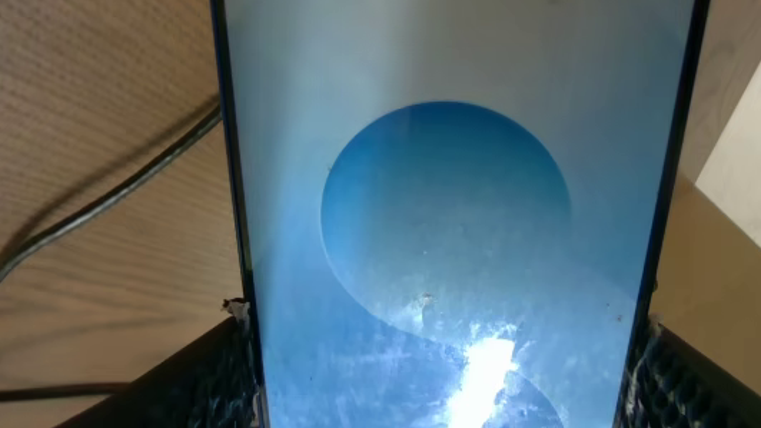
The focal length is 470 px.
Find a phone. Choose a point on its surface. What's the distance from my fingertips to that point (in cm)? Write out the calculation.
Where the fingertips would meet: at (445, 348), depth ~ 9.5 cm
Phone: at (457, 62), depth ~ 7.2 cm
Forward = object depth - fingertip depth = 7.2 - 9.5 = -2.3 cm
Right of the fingertips ~ 0.2 cm
Down from the fingertips ~ -5.3 cm
Straight-line distance = sqrt(forward**2 + right**2 + down**2) = sqrt((-2.3)**2 + 0.2**2 + (-5.3)**2) = 5.8 cm
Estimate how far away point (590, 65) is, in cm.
7.2
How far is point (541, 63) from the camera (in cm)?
7.2
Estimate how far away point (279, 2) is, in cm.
7.1
